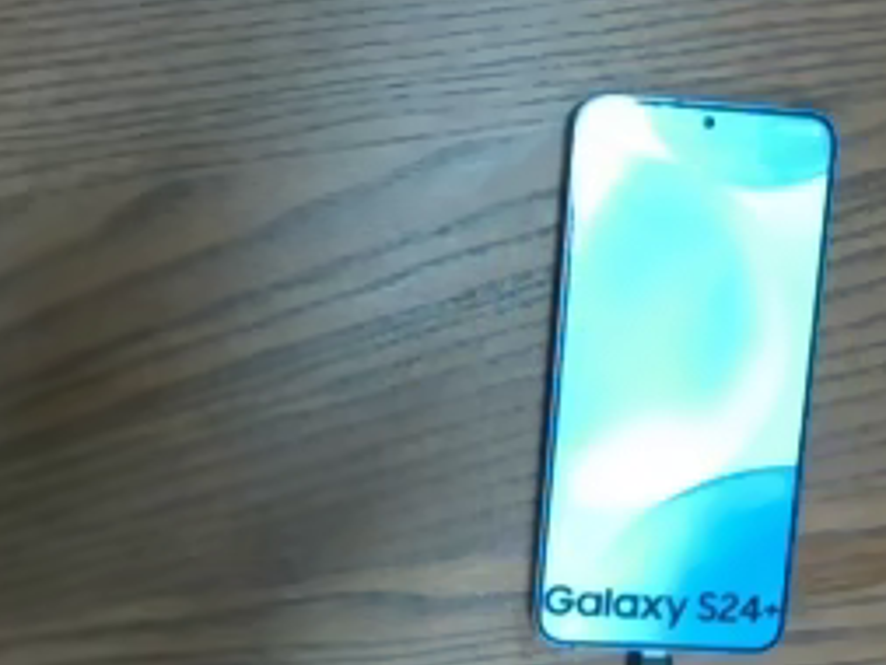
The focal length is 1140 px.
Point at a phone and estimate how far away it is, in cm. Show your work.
Location: (695, 246)
Opposite edges: (661, 649), (706, 102)
Size in pixels = sqrt((706 - 661)^2 + (649 - 102)^2) = 549 px
Physical size: about 15.8 cm
Depth = focal length * physical size / size in pixels = 1140 * 15.8 / 549 = 32.8 cm
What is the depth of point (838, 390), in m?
0.338
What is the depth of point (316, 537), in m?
0.333
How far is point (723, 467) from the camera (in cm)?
33.0
